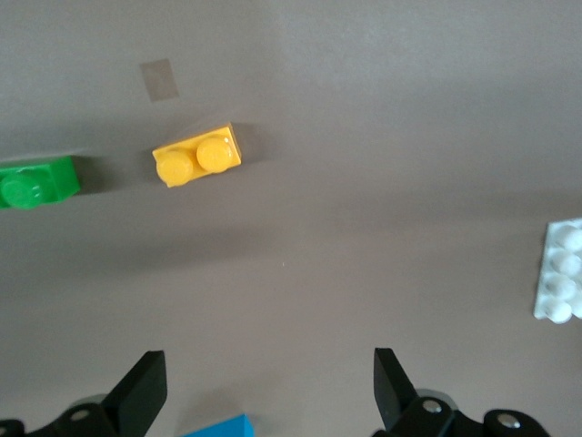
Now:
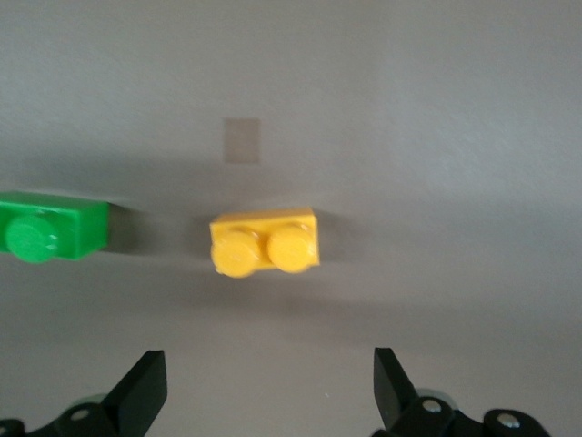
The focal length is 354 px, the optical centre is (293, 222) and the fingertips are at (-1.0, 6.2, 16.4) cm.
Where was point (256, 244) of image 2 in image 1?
[187, 158]
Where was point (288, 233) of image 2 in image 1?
[209, 143]
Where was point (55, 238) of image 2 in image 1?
[38, 187]
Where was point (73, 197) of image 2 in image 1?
[40, 158]
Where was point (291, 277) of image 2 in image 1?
[230, 181]
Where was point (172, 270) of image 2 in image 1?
[137, 197]
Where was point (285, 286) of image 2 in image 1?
[227, 190]
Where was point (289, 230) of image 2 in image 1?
[209, 141]
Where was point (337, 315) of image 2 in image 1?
[273, 201]
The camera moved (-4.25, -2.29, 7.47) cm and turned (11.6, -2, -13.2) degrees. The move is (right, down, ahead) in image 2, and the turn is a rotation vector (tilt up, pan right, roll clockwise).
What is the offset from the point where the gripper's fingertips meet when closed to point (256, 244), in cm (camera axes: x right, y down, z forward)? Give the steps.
Same point in image 1: (187, 158)
Lens distortion: small
Corrected for the turn = (187, 158) rotated by (-11.6, 2, 13.2) degrees = (211, 210)
Parallax in x = 211 - 256 = -45 px
Pixels from centre = 211 - 293 = -82 px
Depth = (focal length * move right - pixels from centre * move ahead) / parallax = (354 * (-4.25) - (-82) * 7.47) / (-45) = (-1504.5 - (-612.54)) / (-45) = -891.96 / (-45) = 19.8 cm
Right of the camera = (x - centre x) * depth / focal length = (256 - 293) * 19.8 / 354 = -2.1 cm
Down from the camera = (y - centre y) * depth / focal length = (244 - 222) * 19.8 / 354 = 1.2 cm
Offset = (right, down, depth) - fingertips = (-2.1, 1.2, 19.8) - (-1.0, 6.2, 16.4) = (-1.1, -5.0, 3.4) cm
Between the fingers? no
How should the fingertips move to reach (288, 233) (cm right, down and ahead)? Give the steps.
Same point in image 1: (209, 143)
Lens distortion: small
Corrected for the turn = (209, 143) rotated by (-11.6, 2, 13.2) degrees = (236, 201)
Parallax in x = 236 - 288 = -52 px
Pixels from centre = 236 - 293 = -57 px
Depth = (focal length * move right - pixels from centre * move ahead) / parallax = (354 * (-4.25) - (-57) * 7.47) / (-52) = (-1504.5 - (-425.79)) / (-52) = -1078.71 / (-52) = 20.7 cm
Right of the camera = (x - centre x) * depth / focal length = (288 - 293) * 20.7 / 354 = -0.3 cm
Down from the camera = (y - centre y) * depth / focal length = (233 - 222) * 20.7 / 354 = 0.6 cm
Offset = (right, down, depth) - fingertips = (-0.3, 0.6, 20.7) - (-1.0, 6.2, 16.4) = (0.7, -5.6, 4.3) cm
Between the fingers? no
